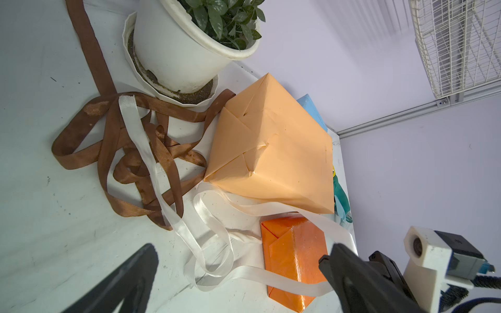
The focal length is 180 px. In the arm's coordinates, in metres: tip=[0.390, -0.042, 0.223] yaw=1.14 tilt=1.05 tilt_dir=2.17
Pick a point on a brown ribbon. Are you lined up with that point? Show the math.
Brown ribbon: pixel (131, 171)
Where the gripper would land if lowered straight down: (146, 237)
Gap right in the picture ≈ -0.036 m
Gap up in the picture ≈ 0.077 m
Picture right, in the arm's axes = (cos(yaw), sin(yaw)) = (cos(1.14), sin(1.14)) = (0.418, 0.909)
Picture up, in the arm's axes = (-sin(yaw), cos(yaw)) = (-0.909, 0.418)
Move = gap right × picture right + gap up × picture up = -0.036 × (0.418, 0.909) + 0.077 × (-0.909, 0.418) = (-0.085, -0.001) m
Goal = tip + move = (0.390, -0.042) + (-0.085, -0.001) = (0.305, -0.043) m
Distance to move = √((-0.085)² + (-0.001)²) = 0.085 m
Lined up (within 0.02 m)? 0.085 ≥ 0.02, so no
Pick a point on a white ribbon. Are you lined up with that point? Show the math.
White ribbon: pixel (251, 273)
Where the gripper would land if lowered straight down: (146, 237)
Gap right in the picture ≈ 0.192 m
Gap up in the picture ≈ -0.066 m
Picture right, in the arm's axes = (cos(yaw), sin(yaw)) = (cos(1.14), sin(1.14)) = (0.418, 0.909)
Picture up, in the arm's axes = (-sin(yaw), cos(yaw)) = (-0.909, 0.418)
Move = gap right × picture right + gap up × picture up = 0.192 × (0.418, 0.909) + (-0.066) × (-0.909, 0.418) = (0.140, 0.147) m
Goal = tip + move = (0.390, -0.042) + (0.140, 0.147) = (0.530, 0.105) m
Distance to move = √(0.140² + 0.147²) = 0.203 m
Lined up (within 0.02 m)? 0.203 ≥ 0.02, so no
